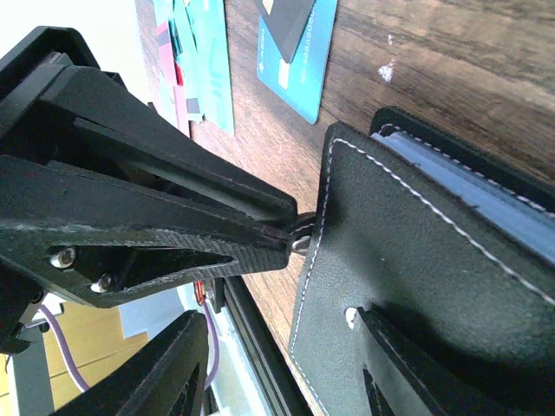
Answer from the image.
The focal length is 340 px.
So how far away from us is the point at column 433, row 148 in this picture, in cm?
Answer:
7.8 centimeters.
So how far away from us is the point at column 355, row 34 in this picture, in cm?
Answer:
9.8 centimeters.
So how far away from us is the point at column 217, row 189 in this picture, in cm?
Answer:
9.8 centimeters.
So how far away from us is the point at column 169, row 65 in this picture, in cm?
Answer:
32.4 centimeters.
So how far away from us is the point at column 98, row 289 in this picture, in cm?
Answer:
11.4 centimeters.
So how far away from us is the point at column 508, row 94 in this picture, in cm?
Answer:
6.5 centimeters.
